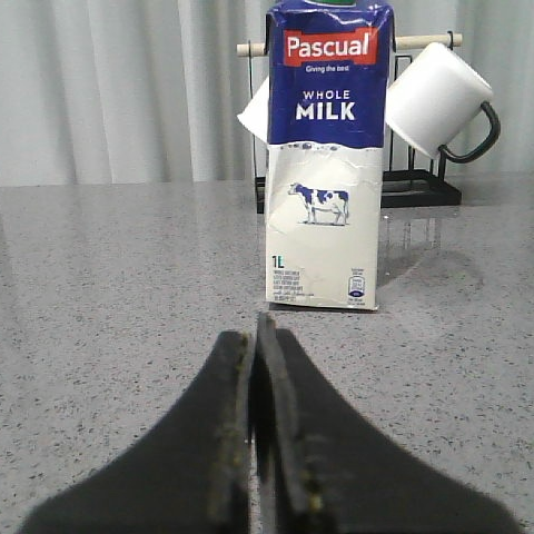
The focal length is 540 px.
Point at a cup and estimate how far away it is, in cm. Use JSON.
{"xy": [441, 94], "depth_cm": 53.6}
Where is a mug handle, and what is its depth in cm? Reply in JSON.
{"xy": [494, 122], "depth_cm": 54.5}
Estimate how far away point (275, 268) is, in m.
0.364
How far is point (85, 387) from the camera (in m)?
0.299
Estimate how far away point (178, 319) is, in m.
0.371
